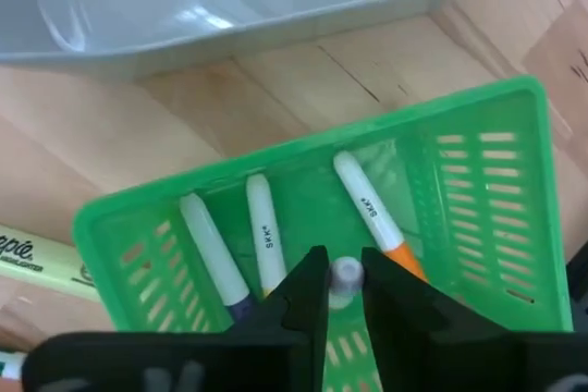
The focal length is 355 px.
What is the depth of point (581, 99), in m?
0.182
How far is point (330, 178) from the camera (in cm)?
16.4
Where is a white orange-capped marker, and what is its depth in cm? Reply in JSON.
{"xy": [374, 222], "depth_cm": 15.8}
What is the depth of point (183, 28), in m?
0.141
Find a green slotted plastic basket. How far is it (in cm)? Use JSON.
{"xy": [483, 207], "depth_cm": 15.1}
